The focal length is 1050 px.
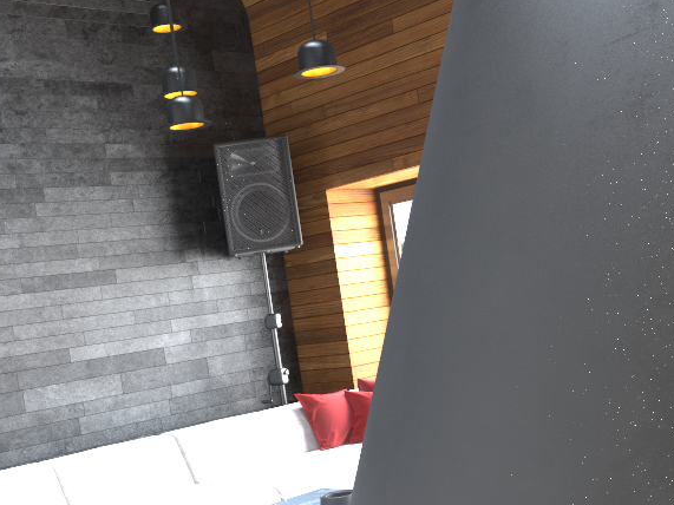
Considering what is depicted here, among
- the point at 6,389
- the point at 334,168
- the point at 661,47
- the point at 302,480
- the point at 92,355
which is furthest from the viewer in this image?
the point at 334,168

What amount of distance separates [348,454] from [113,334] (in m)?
1.67

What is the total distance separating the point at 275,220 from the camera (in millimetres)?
6439

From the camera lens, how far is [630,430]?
1.64 feet

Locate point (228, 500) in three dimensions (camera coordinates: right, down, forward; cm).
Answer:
(-48, 109, 456)

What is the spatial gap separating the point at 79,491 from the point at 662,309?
4.61 m

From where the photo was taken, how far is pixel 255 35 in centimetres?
718

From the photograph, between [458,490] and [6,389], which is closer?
[458,490]

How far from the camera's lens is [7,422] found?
5.62m

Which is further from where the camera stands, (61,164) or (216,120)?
(216,120)

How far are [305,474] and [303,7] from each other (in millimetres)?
3233

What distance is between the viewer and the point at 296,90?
692 centimetres

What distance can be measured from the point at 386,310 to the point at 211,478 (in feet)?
7.11

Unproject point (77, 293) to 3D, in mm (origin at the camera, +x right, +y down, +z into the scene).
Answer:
(-1490, 235, 6021)

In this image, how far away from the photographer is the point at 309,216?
692cm

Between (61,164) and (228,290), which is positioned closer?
(61,164)

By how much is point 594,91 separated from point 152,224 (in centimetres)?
600

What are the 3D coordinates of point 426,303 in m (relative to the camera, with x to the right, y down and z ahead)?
(0.06, 0.03, 0.70)

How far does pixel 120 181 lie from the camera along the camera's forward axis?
633 cm

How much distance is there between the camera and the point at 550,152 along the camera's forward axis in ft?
1.97

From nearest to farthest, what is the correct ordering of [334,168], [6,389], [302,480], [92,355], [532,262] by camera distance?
[532,262] → [302,480] → [6,389] → [92,355] → [334,168]

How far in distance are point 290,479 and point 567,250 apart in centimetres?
443

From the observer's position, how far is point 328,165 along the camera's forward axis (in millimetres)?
6762
